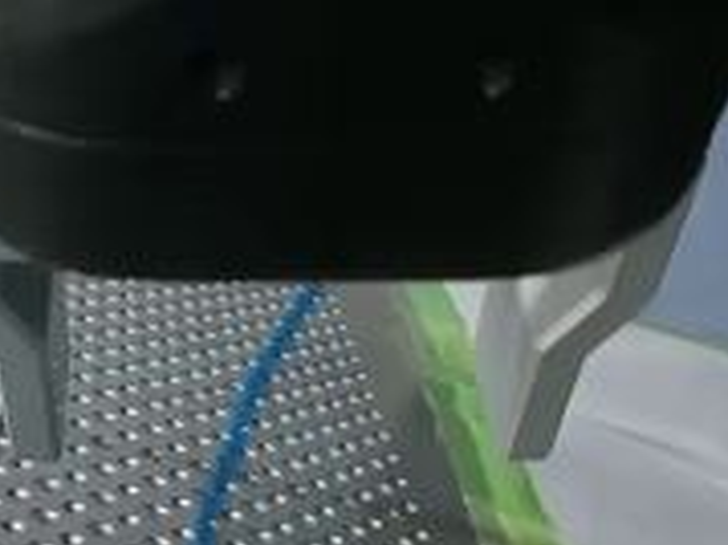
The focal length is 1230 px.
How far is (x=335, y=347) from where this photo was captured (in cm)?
63.9

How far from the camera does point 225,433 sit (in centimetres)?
50.3

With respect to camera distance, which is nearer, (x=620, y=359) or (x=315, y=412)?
(x=315, y=412)

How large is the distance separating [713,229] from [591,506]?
1.851 ft

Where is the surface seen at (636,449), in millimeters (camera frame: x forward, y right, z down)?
(688, 145, 96)

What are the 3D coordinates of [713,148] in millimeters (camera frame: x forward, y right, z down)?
(1174, 306, -107)

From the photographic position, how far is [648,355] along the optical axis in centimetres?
84.8

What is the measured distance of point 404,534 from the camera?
0.48 meters

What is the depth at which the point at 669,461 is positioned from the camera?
699mm

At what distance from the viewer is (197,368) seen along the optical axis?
21.73 inches

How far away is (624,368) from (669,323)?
0.23 meters

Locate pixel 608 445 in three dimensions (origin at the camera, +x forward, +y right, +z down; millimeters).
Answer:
(671, 127, 92)

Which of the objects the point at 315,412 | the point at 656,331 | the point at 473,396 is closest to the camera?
the point at 315,412

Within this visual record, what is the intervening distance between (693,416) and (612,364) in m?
0.06

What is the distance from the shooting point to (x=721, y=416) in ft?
2.65

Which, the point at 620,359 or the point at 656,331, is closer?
the point at 620,359

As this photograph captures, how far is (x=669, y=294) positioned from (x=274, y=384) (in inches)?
21.66

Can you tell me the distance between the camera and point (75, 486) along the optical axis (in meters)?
0.42

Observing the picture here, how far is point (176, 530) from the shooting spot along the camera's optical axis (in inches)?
16.64

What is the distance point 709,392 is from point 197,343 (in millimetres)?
396

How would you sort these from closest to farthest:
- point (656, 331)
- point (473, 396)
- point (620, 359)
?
point (473, 396), point (620, 359), point (656, 331)

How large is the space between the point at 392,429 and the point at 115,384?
0.439 ft
